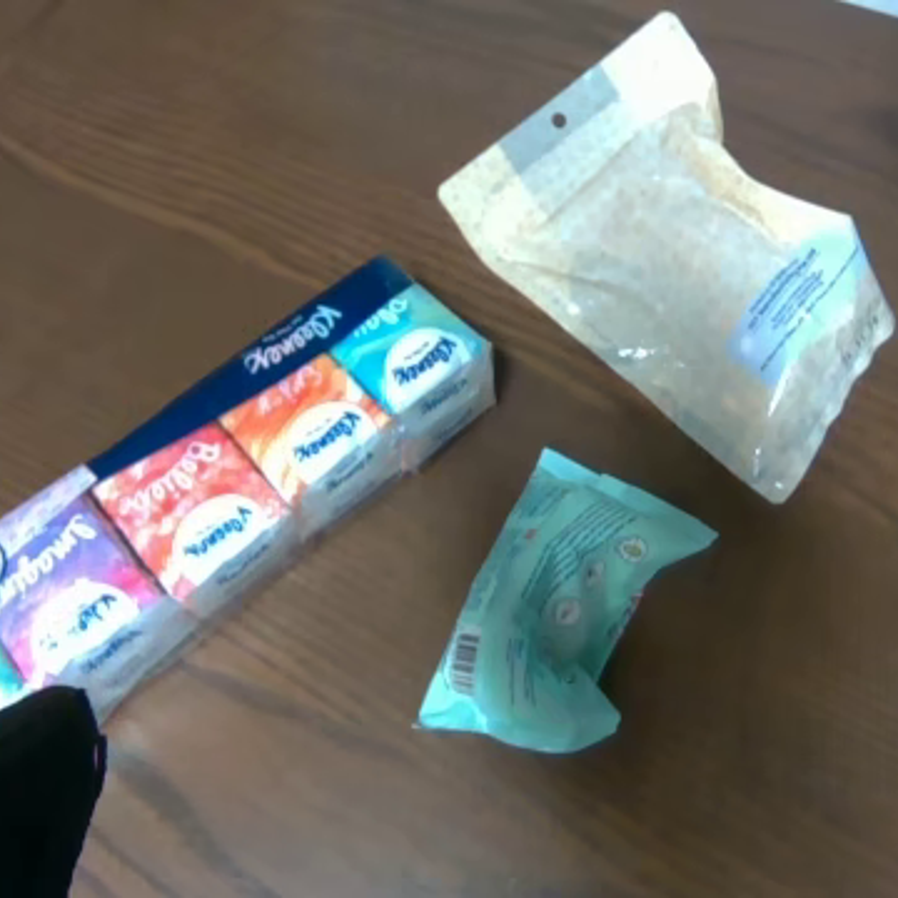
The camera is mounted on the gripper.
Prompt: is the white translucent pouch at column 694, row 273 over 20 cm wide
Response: nope

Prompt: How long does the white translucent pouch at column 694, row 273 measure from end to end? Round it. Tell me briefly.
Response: Roughly 22 cm at its longest.

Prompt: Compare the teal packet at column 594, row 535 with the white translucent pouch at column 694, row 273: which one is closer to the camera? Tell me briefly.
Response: Looks like the teal packet.

